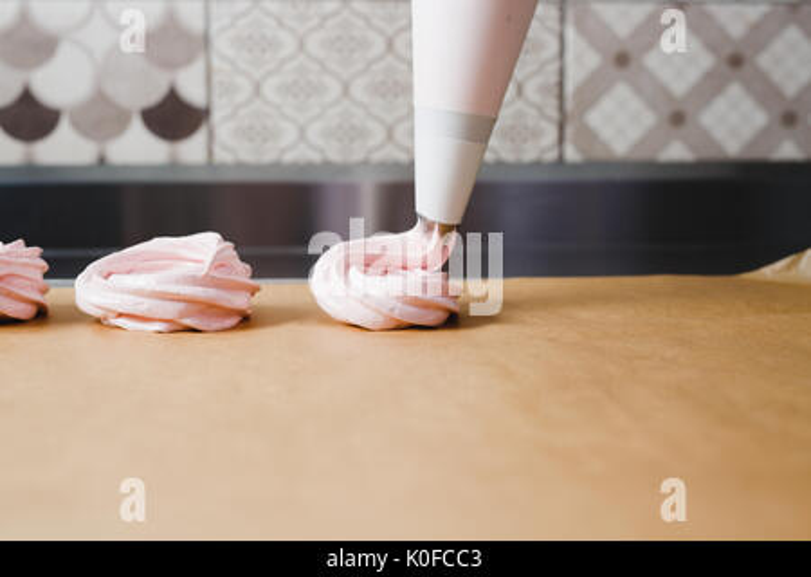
Tell me the distance from the camera to pixel [391, 318]. Measure in cm.
about 36.4 cm
What is the true 3D distance from the piped pink marshmallow seen at [170, 285] to pixel [428, 471] in cm?
about 14.4 cm
Along the optical axis, what's the offset from pixel [428, 471] to the piped pink marshmallow seen at [170, 285] in cm?
about 11.1 cm
How far is pixel [91, 489] from me, looking through this camera in cm?
about 24.1 cm
What's the z-distance of pixel [482, 466] from the camera in cm?
about 25.0 cm
Calculate the distance from pixel [91, 489] to pixel [482, 466]. Measure in cm.
about 8.7 cm
